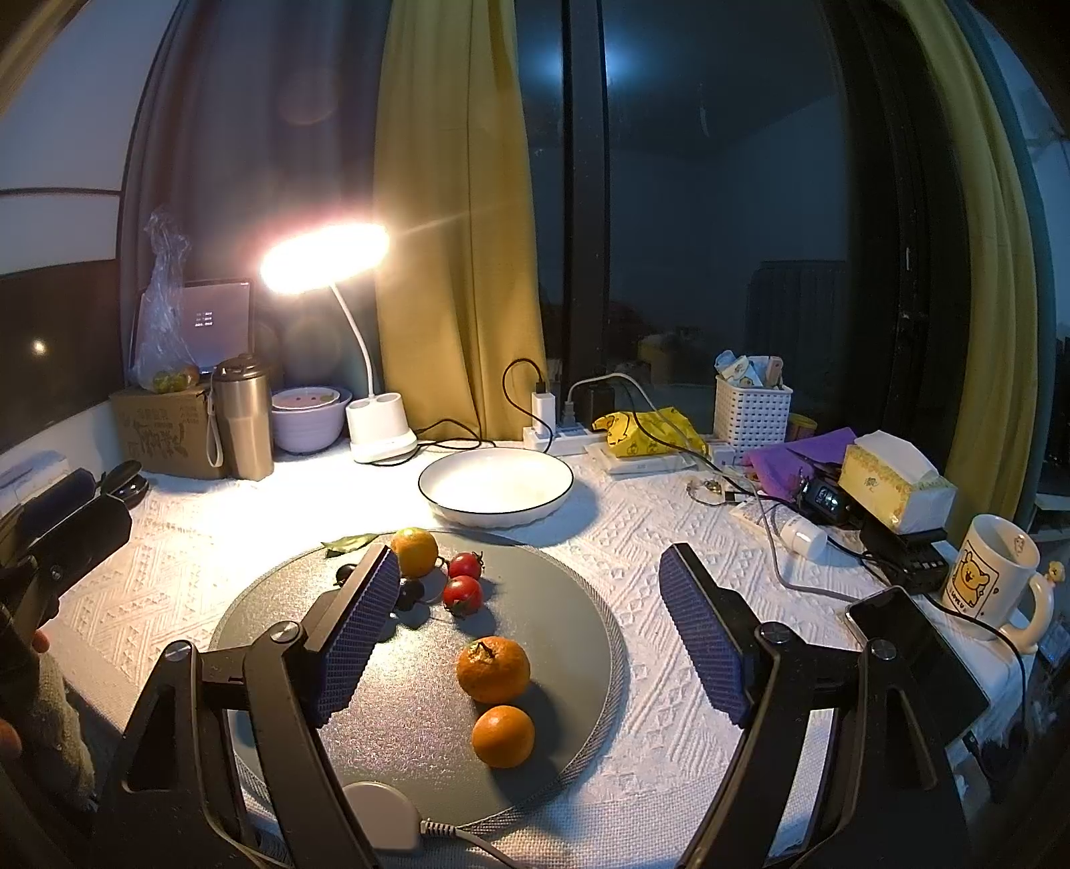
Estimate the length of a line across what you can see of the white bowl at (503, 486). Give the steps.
Real size ~ 17.3 cm
Opposite edges: (418, 487), (570, 487)
Size in pixels = 570 - 418 = 152 px
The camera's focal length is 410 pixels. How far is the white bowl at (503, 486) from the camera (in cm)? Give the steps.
Distance from the camera = focal length * real size / size in pixels = 410 * 17.3 / 152 = 46.7 cm
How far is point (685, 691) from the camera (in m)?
0.217
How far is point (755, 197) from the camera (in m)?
0.628
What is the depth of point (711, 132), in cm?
56.8
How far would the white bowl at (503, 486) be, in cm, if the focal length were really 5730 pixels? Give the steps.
Distance from the camera = focal length * real size / size in pixels = 5730 * 17.3 / 152 = 652.2 cm
